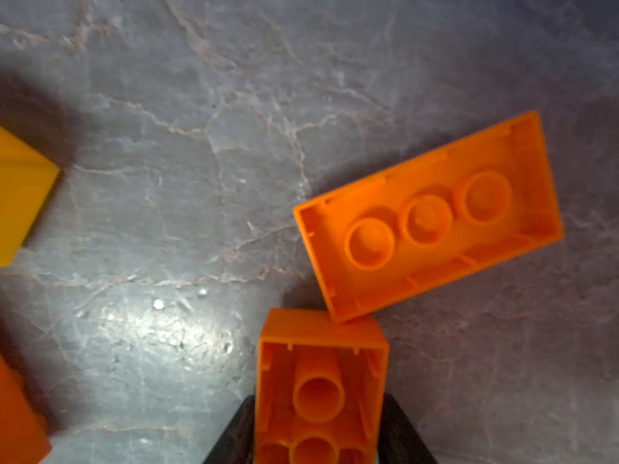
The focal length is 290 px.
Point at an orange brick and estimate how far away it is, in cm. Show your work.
Position in the image: (459, 209)
Edges: (313, 265), (550, 173)
Size in pixels = sqrt((550 - 313)^2 + (265 - 173)^2) = 254 px
Real size: about 6.4 cm
Depth = focal length * real size / size in pixels = 290 * 6.4 / 254 = 7.3 cm
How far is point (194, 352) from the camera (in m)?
0.09
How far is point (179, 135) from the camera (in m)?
0.08
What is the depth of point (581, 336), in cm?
9.5
